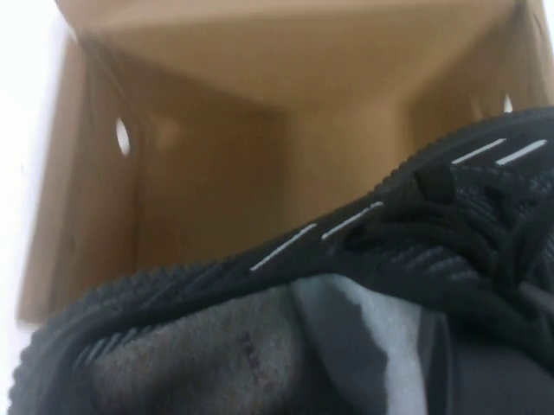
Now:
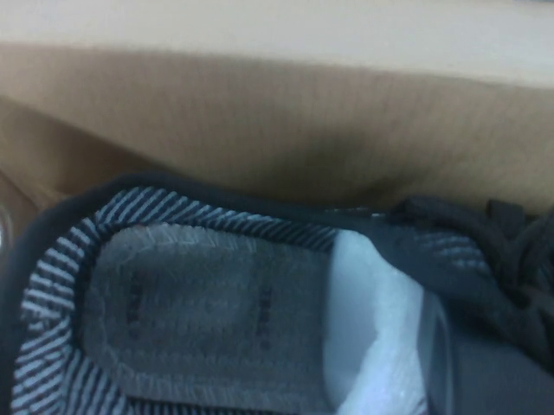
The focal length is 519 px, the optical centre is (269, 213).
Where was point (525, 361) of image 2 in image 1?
on the gripper
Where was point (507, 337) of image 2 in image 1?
on the gripper
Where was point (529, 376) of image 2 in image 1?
on the gripper
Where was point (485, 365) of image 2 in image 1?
on the gripper
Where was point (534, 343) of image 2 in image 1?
on the gripper
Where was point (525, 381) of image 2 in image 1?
on the gripper
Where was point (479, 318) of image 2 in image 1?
on the gripper
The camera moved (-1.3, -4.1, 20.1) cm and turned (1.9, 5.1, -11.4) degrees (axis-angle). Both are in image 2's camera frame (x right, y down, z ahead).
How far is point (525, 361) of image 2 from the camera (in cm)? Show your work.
Match in image 1: it moves with the camera, so can't triangulate
Depth ≈ 8.1 cm
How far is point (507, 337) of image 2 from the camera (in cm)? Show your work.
Match in image 1: it moves with the camera, so can't triangulate
Depth ≈ 8.8 cm
